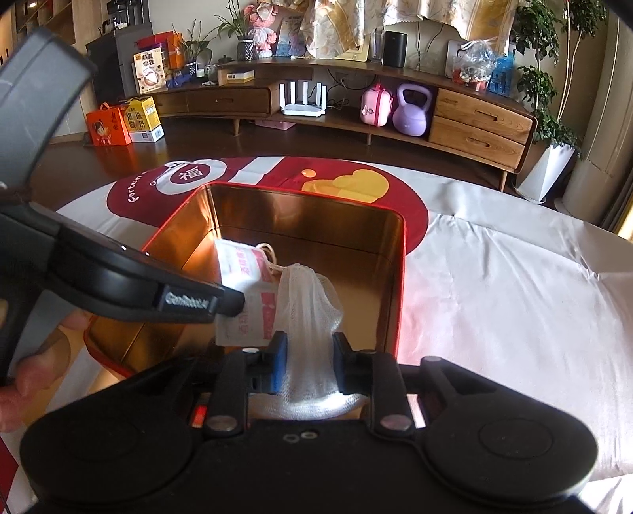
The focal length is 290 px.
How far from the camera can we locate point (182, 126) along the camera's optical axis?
178.1 cm

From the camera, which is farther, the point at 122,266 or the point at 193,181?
the point at 193,181

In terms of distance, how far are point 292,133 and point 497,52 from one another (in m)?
1.25

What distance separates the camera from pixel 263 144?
1.53m

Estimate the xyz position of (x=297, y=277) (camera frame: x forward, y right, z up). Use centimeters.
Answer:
(17.3, -0.8, -0.4)

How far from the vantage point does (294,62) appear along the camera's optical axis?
125.3 cm

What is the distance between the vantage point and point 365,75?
141.0 centimetres

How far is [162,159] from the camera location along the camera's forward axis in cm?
148.1

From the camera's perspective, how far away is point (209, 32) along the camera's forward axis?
139.5 centimetres

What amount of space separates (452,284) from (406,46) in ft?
5.28

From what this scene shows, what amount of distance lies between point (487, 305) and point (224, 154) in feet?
5.04

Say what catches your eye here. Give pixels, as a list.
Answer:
- white mesh drawstring pouch (308,312)

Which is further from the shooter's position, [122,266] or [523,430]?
[122,266]

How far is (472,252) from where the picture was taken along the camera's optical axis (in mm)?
281

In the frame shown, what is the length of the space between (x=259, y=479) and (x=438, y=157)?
67.39 inches

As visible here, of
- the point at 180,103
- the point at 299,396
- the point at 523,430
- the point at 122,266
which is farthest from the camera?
the point at 180,103

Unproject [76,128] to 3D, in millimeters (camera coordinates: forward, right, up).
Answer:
(1906, -2238, 1352)

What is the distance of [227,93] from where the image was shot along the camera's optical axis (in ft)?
4.57
